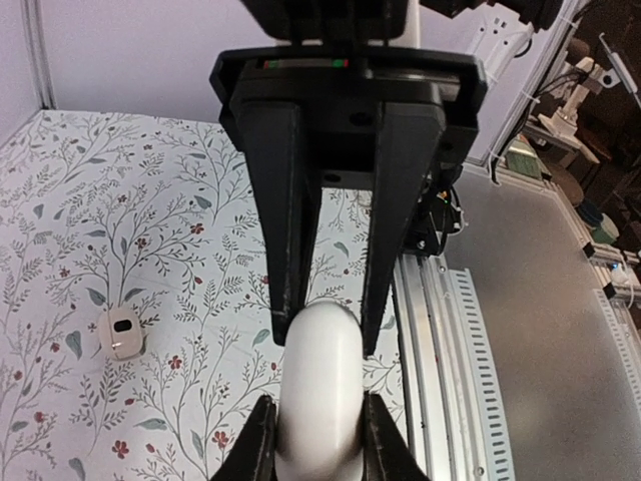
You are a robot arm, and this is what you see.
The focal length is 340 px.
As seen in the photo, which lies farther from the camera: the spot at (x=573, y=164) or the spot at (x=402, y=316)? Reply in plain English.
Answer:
Ranking the spot at (x=573, y=164) and the spot at (x=402, y=316) by depth, the farther comes out as the spot at (x=573, y=164).
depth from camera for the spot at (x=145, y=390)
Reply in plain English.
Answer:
The range from the camera to the spot at (x=145, y=390) is 277 millimetres.
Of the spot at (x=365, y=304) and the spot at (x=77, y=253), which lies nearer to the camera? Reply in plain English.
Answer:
Of the spot at (x=365, y=304) and the spot at (x=77, y=253), the camera is closer to the spot at (x=365, y=304).
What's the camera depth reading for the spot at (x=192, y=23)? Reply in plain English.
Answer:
In this image, the depth of the spot at (x=192, y=23) is roughly 501 millimetres.
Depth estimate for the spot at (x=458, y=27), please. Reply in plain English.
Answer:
In this image, the depth of the spot at (x=458, y=27) is roughly 500 millimetres.
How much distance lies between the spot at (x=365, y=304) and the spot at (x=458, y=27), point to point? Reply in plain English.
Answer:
The straight-line distance between the spot at (x=365, y=304) and the spot at (x=458, y=27) is 608 millimetres.
